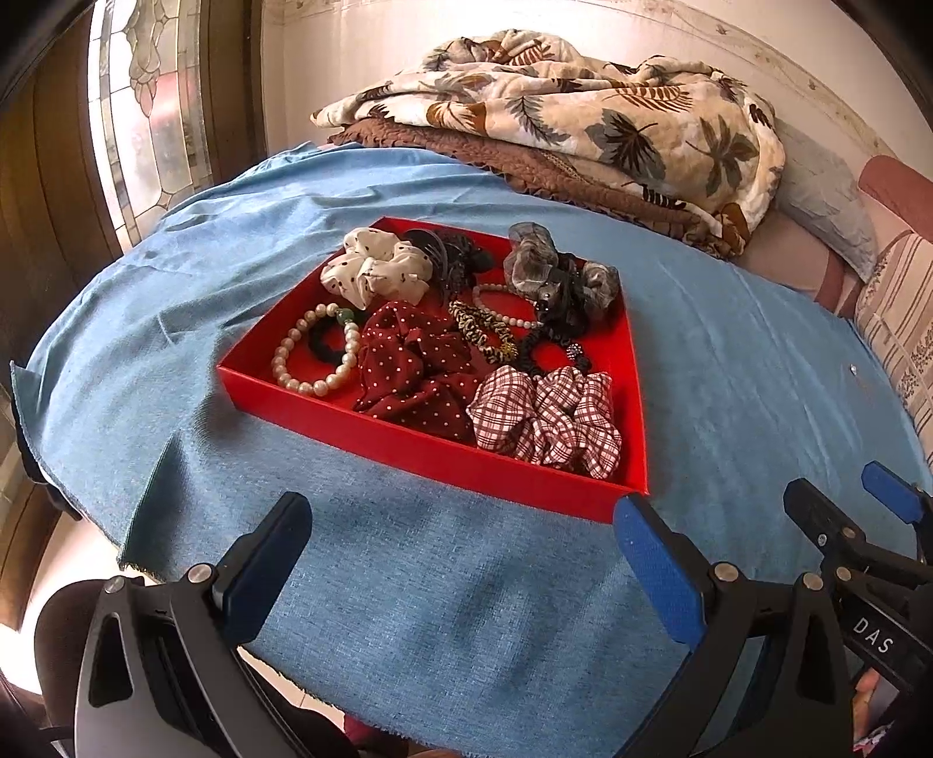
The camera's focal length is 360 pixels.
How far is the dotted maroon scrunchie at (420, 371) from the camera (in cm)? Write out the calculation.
Actual span ≈ 6.5 cm
Edges: (360, 351), (477, 385)
Apparent span = √((477 − 360)² + (385 − 351)²) = 122 px
Distance from the camera = focal length × actual span ÷ apparent span = 360 × 6.5 ÷ 122 = 19.2 cm
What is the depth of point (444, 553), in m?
0.16
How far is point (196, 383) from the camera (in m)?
0.19
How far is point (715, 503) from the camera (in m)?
0.18
